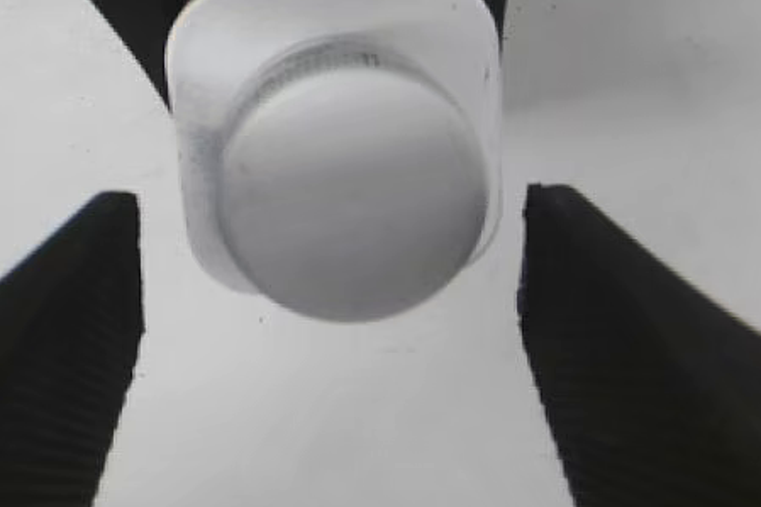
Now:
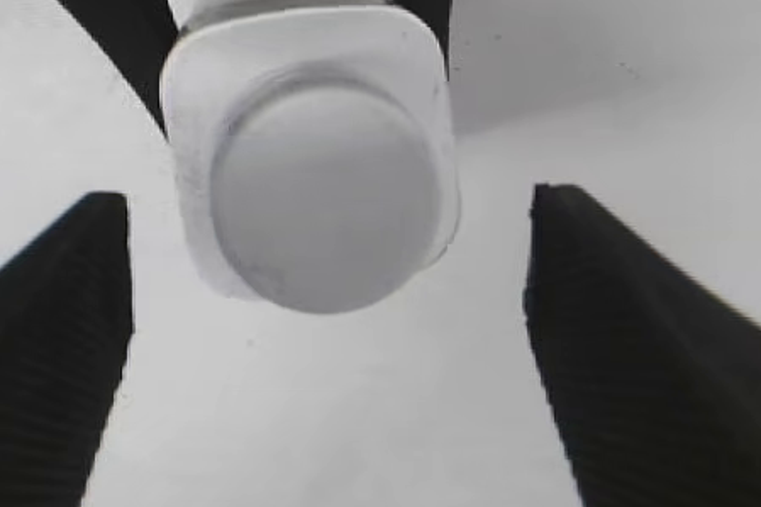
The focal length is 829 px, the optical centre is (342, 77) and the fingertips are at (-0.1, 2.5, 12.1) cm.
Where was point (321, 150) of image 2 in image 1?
[349, 138]
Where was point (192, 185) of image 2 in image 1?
[197, 166]
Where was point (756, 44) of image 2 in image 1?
out of view
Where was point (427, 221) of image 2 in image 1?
[467, 226]
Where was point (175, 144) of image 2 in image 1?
[180, 119]
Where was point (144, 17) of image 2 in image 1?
out of view
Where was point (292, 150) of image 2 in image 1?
[315, 136]
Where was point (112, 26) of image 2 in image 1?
out of view
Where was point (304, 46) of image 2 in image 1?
[335, 15]
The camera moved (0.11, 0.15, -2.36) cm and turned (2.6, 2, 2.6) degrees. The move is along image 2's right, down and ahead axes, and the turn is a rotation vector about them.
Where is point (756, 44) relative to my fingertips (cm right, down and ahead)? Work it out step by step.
Same point in image 1: out of view, so can't triangulate
Depth by eye ≈ 26.8 cm
Right of the camera ≈ 13.2 cm
Down from the camera ≈ -1.1 cm
Offset = (right, down, depth) − fingertips = (13.2, -1.1, 26.8) − (-0.1, 2.5, 12.1) = (13.3, -3.6, 14.7) cm
Between the fingers? no
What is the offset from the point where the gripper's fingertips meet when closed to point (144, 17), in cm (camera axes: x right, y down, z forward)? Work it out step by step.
Same point in image 1: out of view, so can't triangulate
Depth by eye ≈ 14.6 cm
Right of the camera = (x − centre x) × depth / focal length = (144 − 342) × 14.6 / 829 = -3.5 cm
Down from the camera = (y − centre y) × depth / focal length = (17 − 77) × 14.6 / 829 = -1.1 cm
Offset = (right, down, depth) − fingertips = (-3.5, -1.1, 14.6) − (-0.1, 2.5, 12.1) = (-3.4, -3.6, 2.5) cm
Between the fingers? no
